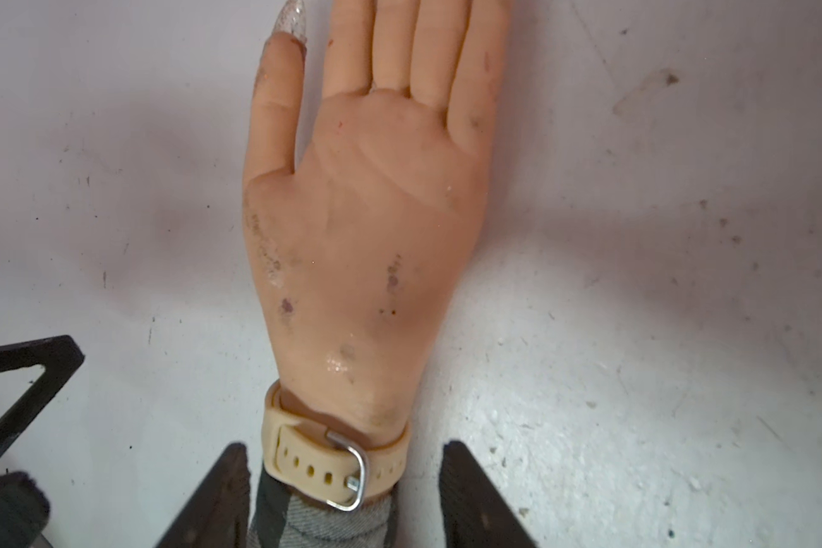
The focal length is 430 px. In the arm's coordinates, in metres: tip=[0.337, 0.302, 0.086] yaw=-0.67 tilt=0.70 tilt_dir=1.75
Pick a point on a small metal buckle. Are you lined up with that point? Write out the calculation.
Small metal buckle: pixel (357, 483)
Going straight down, the gripper lands at: (461, 367)
Gap right in the picture ≈ -0.019 m
Gap up in the picture ≈ -0.025 m
Picture right, in the arm's axes = (cos(yaw), sin(yaw)) = (cos(-0.67), sin(-0.67)) = (0.784, -0.621)
Picture up, in the arm's axes = (-sin(yaw), cos(yaw)) = (0.621, 0.784)
Move = gap right · picture right + gap up · picture up = -0.019 · (0.784, -0.621) + (-0.025) · (0.621, 0.784) = (-0.030, -0.008) m
Target = tip + move = (0.337, 0.302) + (-0.030, -0.008) = (0.307, 0.294) m
Distance to move = √((-0.030)² + (-0.008)²) = 0.031 m
Lined up (within 0.02 m)? 0.031 ≥ 0.02, so no
